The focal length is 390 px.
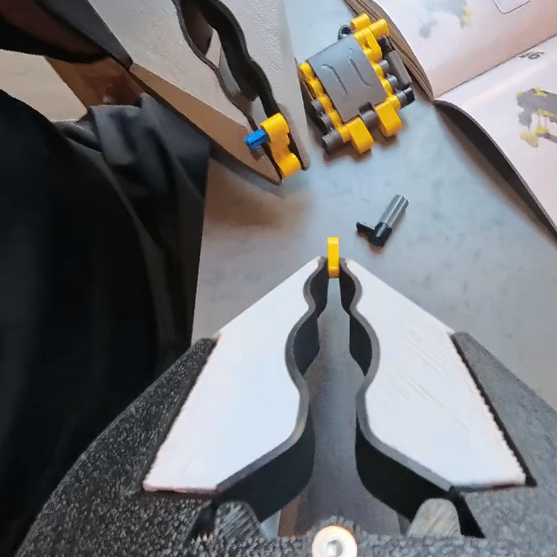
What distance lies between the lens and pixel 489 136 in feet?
0.543

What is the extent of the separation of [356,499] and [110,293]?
187 mm

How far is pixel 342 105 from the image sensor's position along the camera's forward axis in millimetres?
180

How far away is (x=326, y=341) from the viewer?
0.158m

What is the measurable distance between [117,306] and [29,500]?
0.107 m

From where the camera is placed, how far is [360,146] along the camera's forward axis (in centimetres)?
18.2

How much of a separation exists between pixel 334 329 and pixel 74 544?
0.377ft

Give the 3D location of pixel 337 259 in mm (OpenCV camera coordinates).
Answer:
(22, -7, 138)

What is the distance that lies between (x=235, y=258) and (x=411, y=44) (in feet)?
0.446

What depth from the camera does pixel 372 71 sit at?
0.588 feet

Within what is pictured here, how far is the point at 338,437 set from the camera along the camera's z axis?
144mm

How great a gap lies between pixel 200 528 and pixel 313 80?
0.596ft

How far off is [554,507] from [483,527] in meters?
0.012

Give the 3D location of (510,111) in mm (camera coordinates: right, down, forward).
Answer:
(106, -76, 167)

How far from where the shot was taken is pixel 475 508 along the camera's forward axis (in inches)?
2.14

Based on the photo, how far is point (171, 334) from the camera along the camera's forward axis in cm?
27.3

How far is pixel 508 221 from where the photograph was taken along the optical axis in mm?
163

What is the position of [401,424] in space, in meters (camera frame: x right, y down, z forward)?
(0.024, 0.028, 0.070)
